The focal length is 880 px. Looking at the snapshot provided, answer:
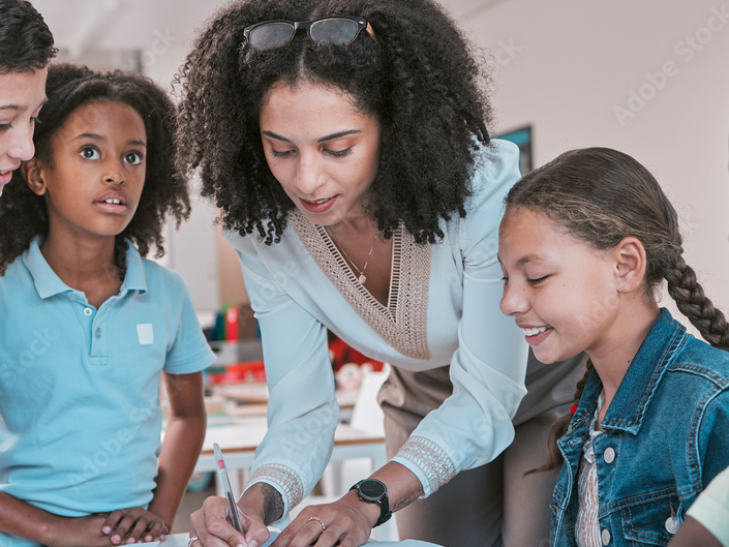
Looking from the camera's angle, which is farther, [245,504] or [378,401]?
[378,401]

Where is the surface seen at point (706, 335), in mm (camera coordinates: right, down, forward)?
(481, 87, 1224)

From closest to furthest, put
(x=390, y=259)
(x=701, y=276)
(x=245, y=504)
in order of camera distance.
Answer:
(x=245, y=504), (x=390, y=259), (x=701, y=276)

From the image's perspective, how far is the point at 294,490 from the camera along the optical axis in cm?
131

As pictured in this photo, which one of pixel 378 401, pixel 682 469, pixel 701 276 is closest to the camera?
pixel 682 469

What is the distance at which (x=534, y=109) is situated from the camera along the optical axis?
5.65 metres

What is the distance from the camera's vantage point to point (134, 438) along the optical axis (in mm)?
1582

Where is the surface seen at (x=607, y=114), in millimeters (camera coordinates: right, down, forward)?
(1356, -888, 4906)

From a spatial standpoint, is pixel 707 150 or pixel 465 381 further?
pixel 707 150

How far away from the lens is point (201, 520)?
1.09 metres

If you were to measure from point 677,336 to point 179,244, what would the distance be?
6.25 meters

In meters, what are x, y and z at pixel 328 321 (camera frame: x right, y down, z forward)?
(-0.06, 0.08, 1.51)

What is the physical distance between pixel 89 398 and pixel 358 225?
0.56m

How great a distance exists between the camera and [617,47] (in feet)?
15.7

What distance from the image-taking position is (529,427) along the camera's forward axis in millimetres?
1491

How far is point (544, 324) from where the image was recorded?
1201 mm

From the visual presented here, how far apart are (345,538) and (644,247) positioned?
0.56 meters

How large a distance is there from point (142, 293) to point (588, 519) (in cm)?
93

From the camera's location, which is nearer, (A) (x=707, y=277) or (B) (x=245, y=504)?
(B) (x=245, y=504)

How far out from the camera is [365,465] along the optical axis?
3600mm

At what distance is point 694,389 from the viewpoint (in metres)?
1.06

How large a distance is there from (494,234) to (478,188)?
0.08m

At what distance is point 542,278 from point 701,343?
0.73 feet
